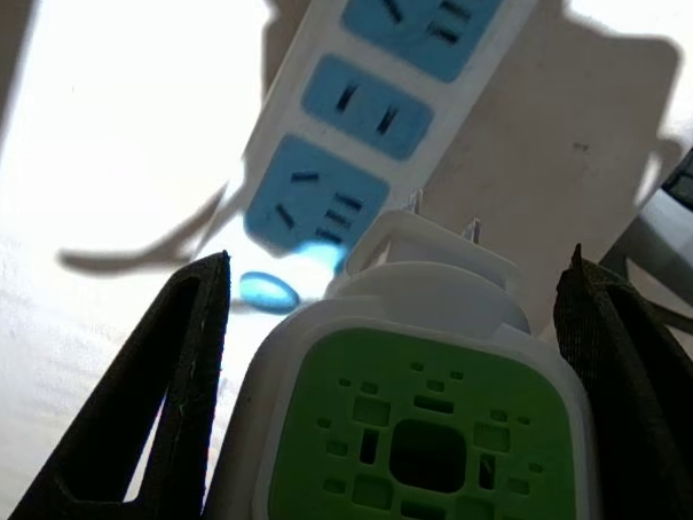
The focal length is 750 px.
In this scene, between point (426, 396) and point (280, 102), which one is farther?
point (280, 102)

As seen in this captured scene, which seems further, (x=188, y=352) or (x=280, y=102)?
(x=280, y=102)

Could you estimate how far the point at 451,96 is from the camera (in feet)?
0.68

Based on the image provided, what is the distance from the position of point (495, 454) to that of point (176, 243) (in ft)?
0.66

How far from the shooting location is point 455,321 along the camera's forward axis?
101 millimetres

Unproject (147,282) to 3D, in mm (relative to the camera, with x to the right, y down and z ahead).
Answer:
(-75, 9, 277)

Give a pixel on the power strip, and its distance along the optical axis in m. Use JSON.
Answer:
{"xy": [384, 78], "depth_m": 0.207}

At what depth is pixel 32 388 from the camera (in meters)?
0.31

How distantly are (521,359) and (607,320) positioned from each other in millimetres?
17

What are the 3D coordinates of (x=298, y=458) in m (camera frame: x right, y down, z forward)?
(-0.005, 0.022, 0.081)

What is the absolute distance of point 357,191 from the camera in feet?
0.74

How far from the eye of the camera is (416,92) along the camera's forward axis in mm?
208

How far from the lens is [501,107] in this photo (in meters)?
0.24

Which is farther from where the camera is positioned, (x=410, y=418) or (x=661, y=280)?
(x=661, y=280)

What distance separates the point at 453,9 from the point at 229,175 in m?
0.10

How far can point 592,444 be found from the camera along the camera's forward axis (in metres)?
0.09

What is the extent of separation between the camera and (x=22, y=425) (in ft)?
1.05
